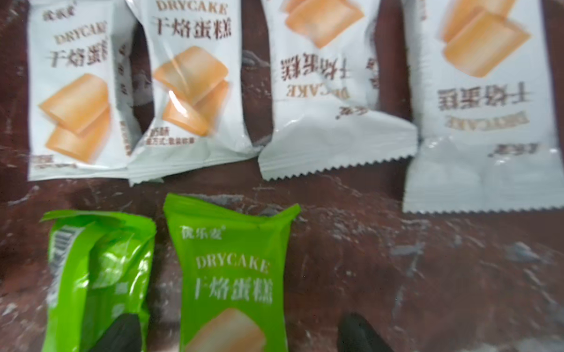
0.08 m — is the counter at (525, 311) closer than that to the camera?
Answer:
No.
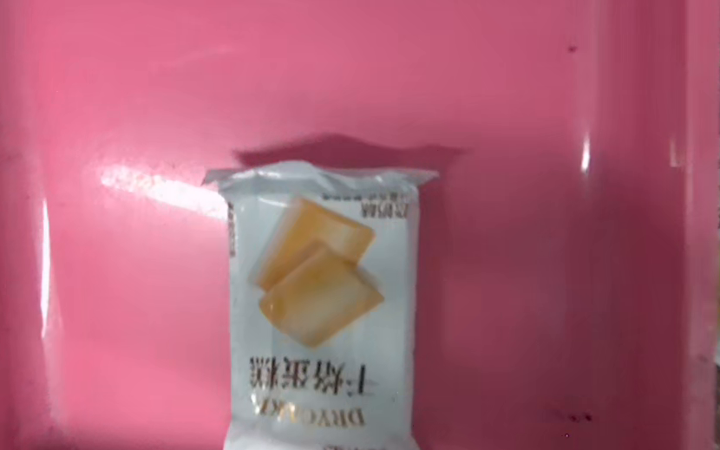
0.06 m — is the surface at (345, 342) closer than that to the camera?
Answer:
No.
